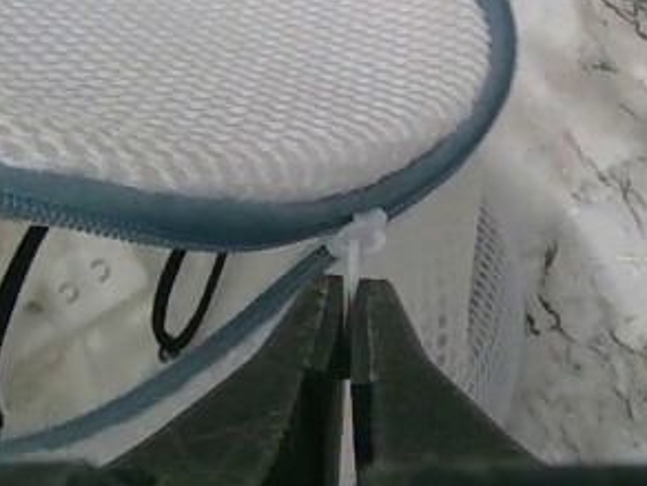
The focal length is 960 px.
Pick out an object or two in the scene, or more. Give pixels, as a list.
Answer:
- bra (27,302)

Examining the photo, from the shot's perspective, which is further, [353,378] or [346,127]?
[346,127]

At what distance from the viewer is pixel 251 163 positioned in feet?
0.49

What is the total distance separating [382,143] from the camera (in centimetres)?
16.2

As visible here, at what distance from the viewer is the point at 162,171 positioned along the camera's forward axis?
0.459 ft

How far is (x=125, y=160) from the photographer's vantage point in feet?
0.46

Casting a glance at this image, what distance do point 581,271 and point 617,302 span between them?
14 millimetres

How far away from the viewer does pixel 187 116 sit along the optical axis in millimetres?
150

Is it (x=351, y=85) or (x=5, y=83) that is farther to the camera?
(x=351, y=85)

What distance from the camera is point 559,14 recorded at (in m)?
0.31

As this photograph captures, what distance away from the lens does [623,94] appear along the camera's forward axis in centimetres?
29.0

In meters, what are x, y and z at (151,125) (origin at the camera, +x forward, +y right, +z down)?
(0.146, -0.026, -0.018)

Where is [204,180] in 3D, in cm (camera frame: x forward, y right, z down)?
(14.3, -1.7, -0.9)

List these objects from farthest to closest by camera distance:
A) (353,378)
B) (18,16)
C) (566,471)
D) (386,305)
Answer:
(18,16) → (386,305) → (353,378) → (566,471)

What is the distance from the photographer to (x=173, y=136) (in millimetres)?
146

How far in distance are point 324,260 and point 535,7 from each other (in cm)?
18.6

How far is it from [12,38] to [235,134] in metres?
0.04
